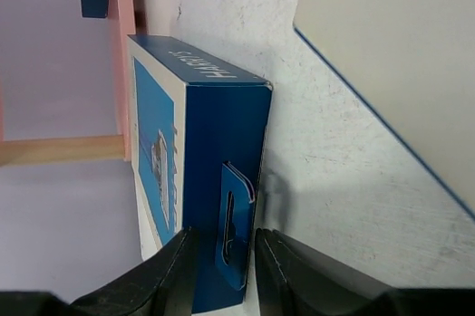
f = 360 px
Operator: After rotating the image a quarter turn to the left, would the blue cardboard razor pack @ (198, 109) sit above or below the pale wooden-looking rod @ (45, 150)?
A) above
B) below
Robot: A) above
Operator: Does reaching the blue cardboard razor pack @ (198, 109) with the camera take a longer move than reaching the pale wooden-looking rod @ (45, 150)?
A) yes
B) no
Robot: B) no
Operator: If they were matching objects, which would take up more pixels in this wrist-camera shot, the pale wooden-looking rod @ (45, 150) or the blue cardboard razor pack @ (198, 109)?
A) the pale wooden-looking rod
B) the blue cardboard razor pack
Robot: B) the blue cardboard razor pack
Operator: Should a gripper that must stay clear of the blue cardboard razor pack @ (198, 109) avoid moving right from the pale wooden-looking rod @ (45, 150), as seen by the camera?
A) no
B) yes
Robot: B) yes
